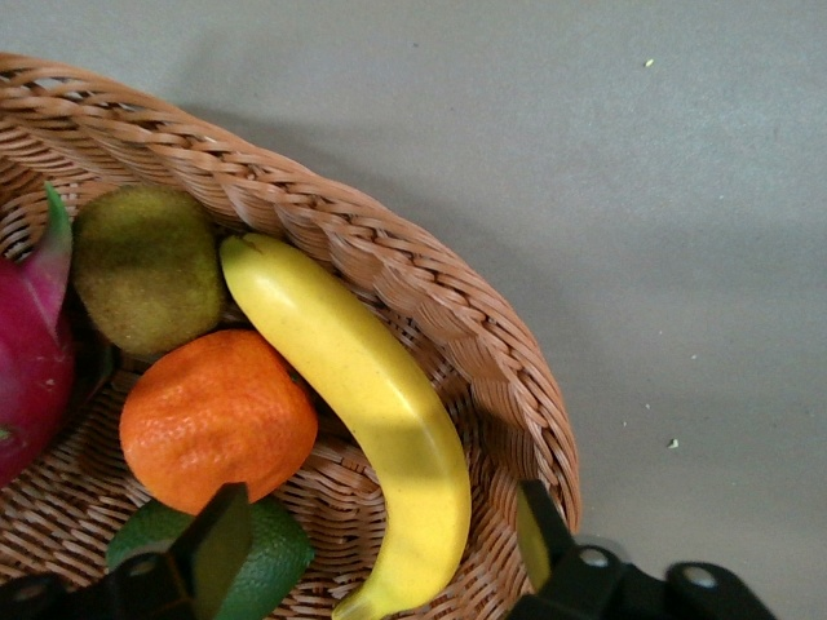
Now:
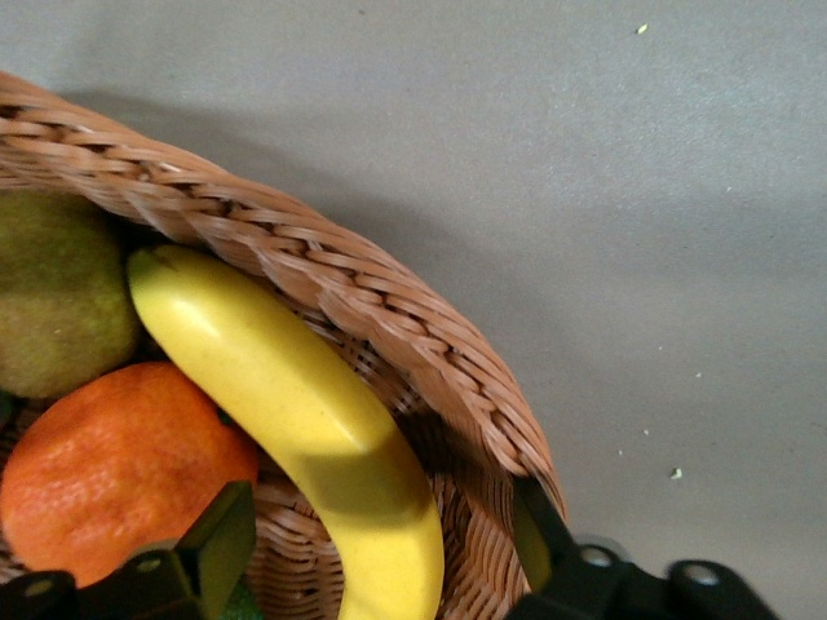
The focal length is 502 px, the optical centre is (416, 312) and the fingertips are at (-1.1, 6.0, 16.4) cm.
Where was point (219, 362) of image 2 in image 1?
[294, 328]
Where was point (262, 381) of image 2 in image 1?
[330, 345]
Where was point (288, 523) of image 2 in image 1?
[336, 476]
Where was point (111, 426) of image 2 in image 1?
[212, 375]
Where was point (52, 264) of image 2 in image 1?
[168, 244]
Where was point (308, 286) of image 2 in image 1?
[369, 267]
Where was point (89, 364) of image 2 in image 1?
[189, 328]
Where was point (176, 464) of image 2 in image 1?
[262, 408]
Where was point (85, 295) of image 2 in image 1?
[190, 270]
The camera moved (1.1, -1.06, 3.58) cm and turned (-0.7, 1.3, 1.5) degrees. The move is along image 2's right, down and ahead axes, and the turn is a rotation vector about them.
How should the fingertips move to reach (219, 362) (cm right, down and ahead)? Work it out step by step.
Match in image 1: (294, 328)
Lens distortion: small
Corrected for the turn = (294, 328) rotated by (0.7, -1.3, -1.5) degrees = (282, 325)
Parallax in x = 282 − 219 = 63 px
Pixels from centre = 282 − 416 = -134 px
Depth = (focal length × move right − pixels from centre × move ahead) / parallax = (502 × 1.1 − (-134) × 3.58) / 63 = (552.2 − (-479.72)) / 63 = 1031.92 / 63 = 16.4 cm
Right of the camera = (x − centre x) × depth / focal length = (219 − 416) × 16.4 / 502 = -6.4 cm
Down from the camera = (y − centre y) × depth / focal length = (362 − 312) × 16.4 / 502 = 1.6 cm
From the fingertips = (right, down, depth) − fingertips = (-6.4, 1.6, 16.4) − (-1.1, 6.0, 16.4) = (-5.3, -4.4, 0.0) cm
Between the fingers? no
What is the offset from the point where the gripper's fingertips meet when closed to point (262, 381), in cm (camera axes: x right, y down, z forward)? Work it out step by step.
Match in image 1: (330, 345)
Lens distortion: small
Corrected for the turn = (330, 345) rotated by (0.7, -1.3, -1.5) degrees = (319, 341)
Parallax in x = 319 − 262 = 57 px
Pixels from centre = 319 − 416 = -97 px
Depth = (focal length × move right − pixels from centre × move ahead) / parallax = (502 × 1.1 − (-97) × 3.58) / 57 = (552.2 − (-347.26)) / 57 = 899.46 / 57 = 15.8 cm
Right of the camera = (x − centre x) × depth / focal length = (262 − 416) × 15.8 / 502 = -4.8 cm
Down from the camera = (y − centre y) × depth / focal length = (381 − 312) × 15.8 / 502 = 2.2 cm
From the fingertips = (right, down, depth) − fingertips = (-4.8, 2.2, 15.8) − (-1.1, 6.0, 16.4) = (-3.7, -3.8, -0.6) cm
Between the fingers? no
